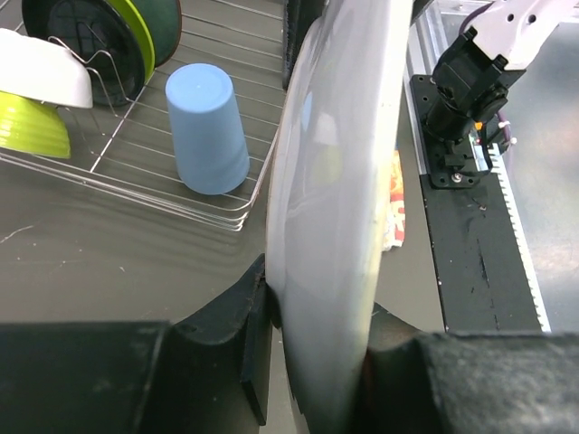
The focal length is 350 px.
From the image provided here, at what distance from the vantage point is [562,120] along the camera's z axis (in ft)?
1.821

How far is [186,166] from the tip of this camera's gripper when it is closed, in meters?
0.269

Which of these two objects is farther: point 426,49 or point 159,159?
point 426,49

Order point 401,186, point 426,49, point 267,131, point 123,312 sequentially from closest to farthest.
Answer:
1. point 123,312
2. point 401,186
3. point 267,131
4. point 426,49

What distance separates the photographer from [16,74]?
12.44 inches

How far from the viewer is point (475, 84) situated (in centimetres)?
39.2

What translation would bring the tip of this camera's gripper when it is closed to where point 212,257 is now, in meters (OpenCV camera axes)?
(-0.098, 0.028, 0.268)

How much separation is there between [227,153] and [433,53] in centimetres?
42.5

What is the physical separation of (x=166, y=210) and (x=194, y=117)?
16.2cm

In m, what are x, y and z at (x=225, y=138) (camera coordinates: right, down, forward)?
(-0.067, -0.078, 0.348)

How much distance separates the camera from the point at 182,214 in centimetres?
43.5

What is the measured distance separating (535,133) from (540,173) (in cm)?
7.3

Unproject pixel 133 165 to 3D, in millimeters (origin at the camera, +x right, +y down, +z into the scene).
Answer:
(-207, -68, 454)

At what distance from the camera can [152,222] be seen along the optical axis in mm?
427

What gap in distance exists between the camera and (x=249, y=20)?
0.576 metres

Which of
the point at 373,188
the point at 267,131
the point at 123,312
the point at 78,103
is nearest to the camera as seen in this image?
the point at 373,188

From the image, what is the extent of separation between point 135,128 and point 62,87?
0.134 metres

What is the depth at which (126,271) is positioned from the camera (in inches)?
15.80

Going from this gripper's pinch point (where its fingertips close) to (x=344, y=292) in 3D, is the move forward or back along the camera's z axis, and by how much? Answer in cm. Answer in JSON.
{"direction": "back", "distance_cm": 8.1}

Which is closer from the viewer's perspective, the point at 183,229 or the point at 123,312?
the point at 123,312

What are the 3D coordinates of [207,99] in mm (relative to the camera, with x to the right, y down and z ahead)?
(-77, -105, 313)

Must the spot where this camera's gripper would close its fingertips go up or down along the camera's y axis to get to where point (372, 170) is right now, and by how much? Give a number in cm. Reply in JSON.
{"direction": "up", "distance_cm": 2.8}

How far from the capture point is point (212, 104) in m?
0.312

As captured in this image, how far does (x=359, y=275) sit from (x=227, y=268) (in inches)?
14.24

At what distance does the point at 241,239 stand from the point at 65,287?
20.1cm

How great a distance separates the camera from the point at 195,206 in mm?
441

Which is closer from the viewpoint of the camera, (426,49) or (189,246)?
(189,246)
